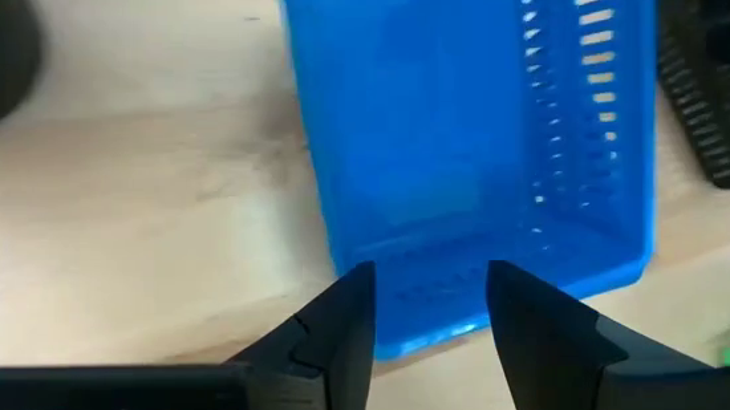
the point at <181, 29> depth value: 7 inches
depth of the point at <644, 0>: 5 inches
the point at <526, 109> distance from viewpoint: 7 inches
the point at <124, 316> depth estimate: 6 inches
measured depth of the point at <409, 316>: 5 inches
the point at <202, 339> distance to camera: 7 inches
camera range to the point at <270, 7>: 8 inches
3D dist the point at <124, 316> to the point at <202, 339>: 1 inch
